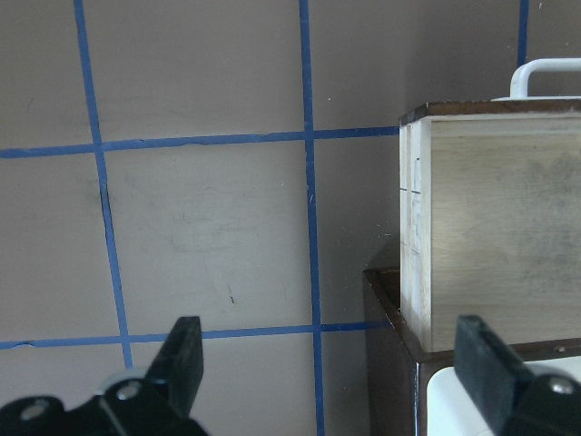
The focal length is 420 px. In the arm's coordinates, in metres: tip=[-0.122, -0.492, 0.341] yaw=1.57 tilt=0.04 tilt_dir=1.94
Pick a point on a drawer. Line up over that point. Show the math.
Drawer: at (490, 228)
Where the gripper would land: (303, 194)
Offset right in the image ≈ 0.165 m
Offset up in the image ≈ -0.016 m
Image right, in the arm's axes = (cos(yaw), sin(yaw)) = (cos(1.57), sin(1.57)) = (0.001, 1.000)
Image up, in the arm's axes = (-sin(yaw), cos(yaw)) = (-1.000, 0.001)
Move = offset right * image right + offset up * image up = 0.165 * (0.001, 1.000) + (-0.016) * (-1.000, 0.001) = (0.016, 0.165) m
Target = tip + move = (-0.122, -0.492) + (0.016, 0.165) = (-0.106, -0.327) m
Distance to move = sqrt(0.016^2 + 0.165^2) = 0.166 m
Lined up before moving (within 0.02 m)? 0.166 >= 0.02, so no
